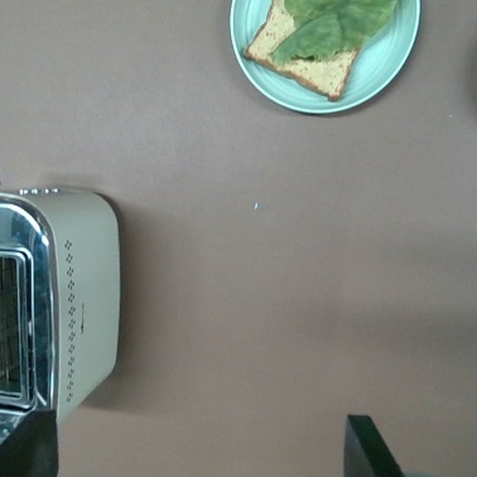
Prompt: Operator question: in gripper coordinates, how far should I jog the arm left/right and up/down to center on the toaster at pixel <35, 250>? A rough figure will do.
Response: Left: 17 cm, up: 4 cm

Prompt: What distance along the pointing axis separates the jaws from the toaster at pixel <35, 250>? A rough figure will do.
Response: 28 cm

